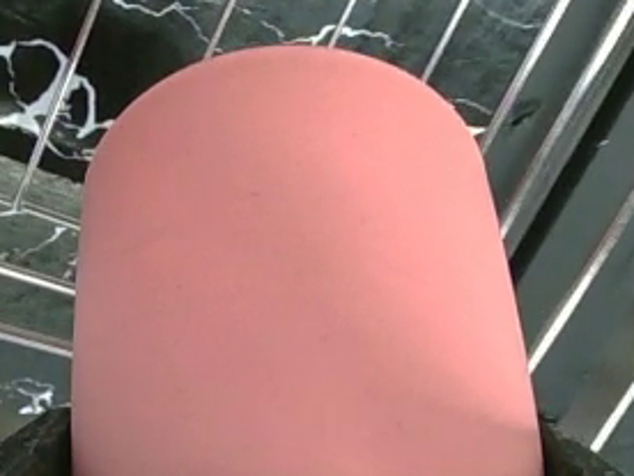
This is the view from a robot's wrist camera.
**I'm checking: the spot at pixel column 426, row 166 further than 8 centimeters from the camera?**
Yes

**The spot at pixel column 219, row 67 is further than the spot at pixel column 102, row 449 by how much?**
3.0 centimeters

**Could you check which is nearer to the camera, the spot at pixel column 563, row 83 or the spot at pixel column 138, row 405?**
The spot at pixel column 138, row 405

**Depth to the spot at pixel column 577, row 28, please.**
29.8 centimeters

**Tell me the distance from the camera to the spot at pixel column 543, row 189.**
31.8 centimeters

